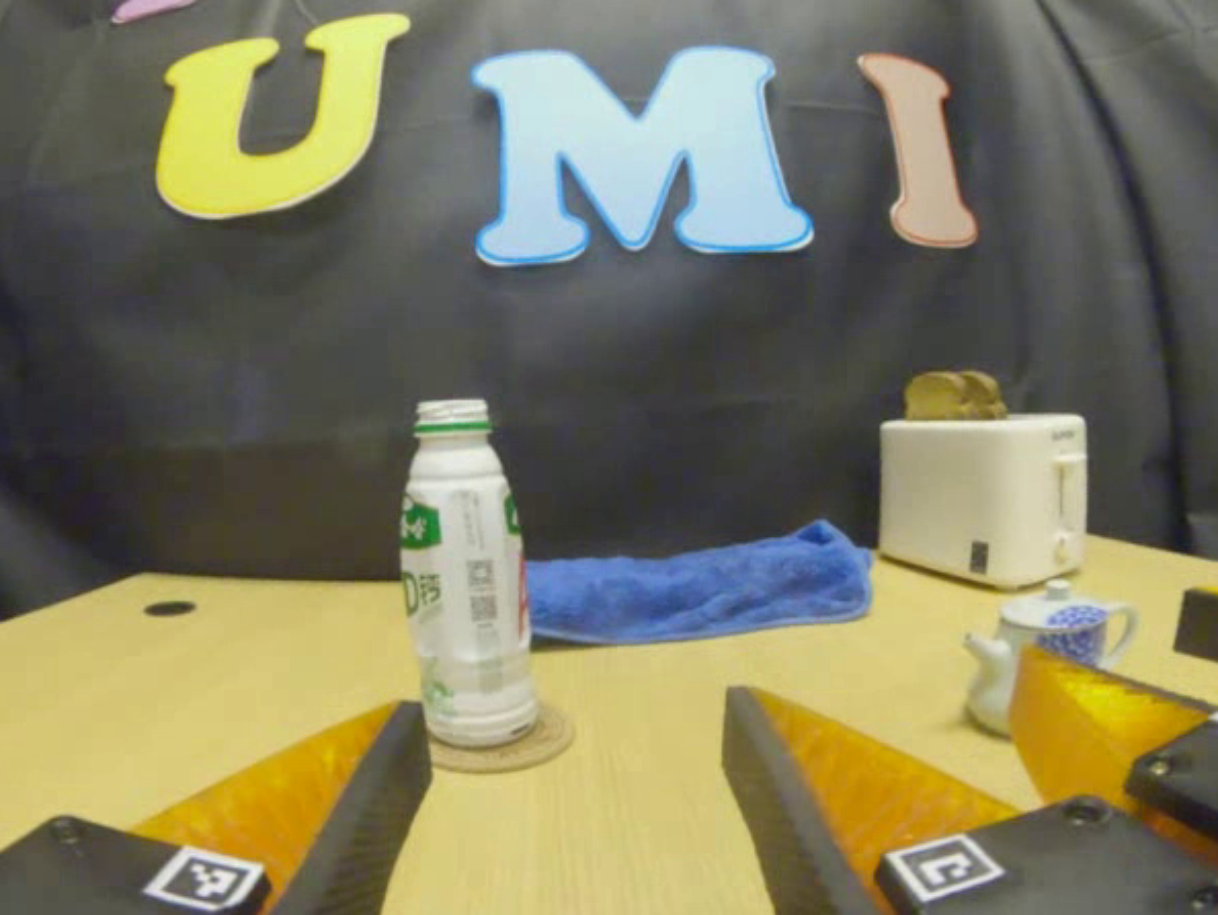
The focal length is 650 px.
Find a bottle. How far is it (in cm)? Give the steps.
Location: (466, 573)
Opposite edges: (403, 583), (523, 568)
Span in pixels = sqrt((523 - 403)^2 + (583 - 568)^2) = 121 px
Physical span ≈ 6.4 cm
Distance from the camera = focal length * physical span / span in pixels = 650 * 6.4 / 121 = 34.4 cm
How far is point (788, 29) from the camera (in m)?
0.723
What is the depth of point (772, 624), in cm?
50.5
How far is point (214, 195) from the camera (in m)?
0.719
